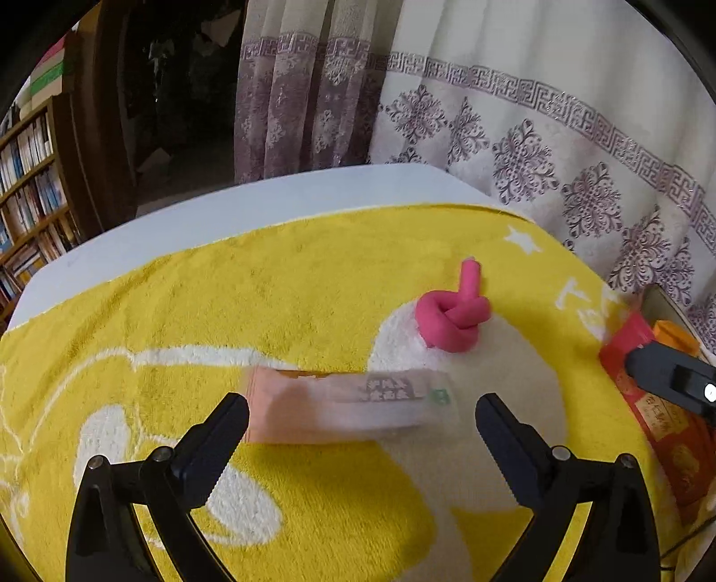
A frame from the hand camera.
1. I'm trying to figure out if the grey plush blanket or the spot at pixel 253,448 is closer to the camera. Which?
No grey plush blanket in view, so I can't say.
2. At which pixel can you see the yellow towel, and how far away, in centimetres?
313,287, 20.0 cm
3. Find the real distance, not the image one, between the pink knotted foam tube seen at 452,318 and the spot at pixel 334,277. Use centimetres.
9.4 cm
